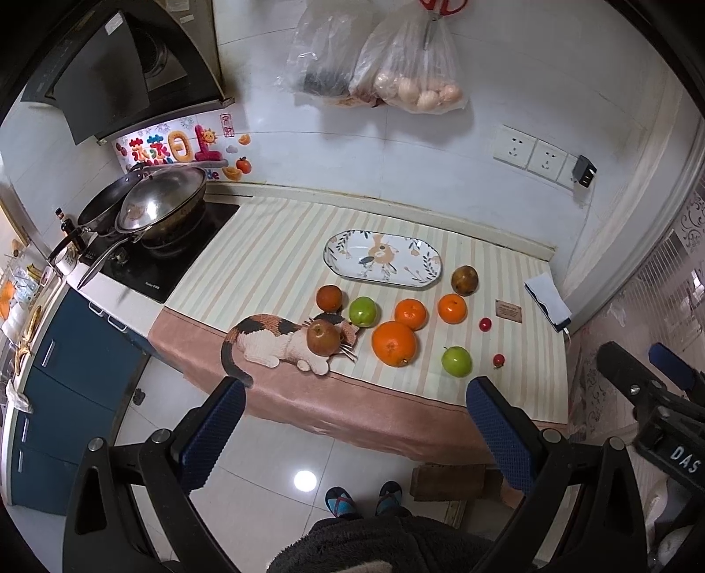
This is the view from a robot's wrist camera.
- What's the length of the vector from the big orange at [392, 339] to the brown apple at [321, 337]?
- 5.0 in.
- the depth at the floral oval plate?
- 25.2 in.
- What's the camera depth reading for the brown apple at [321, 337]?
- 18.6 in.
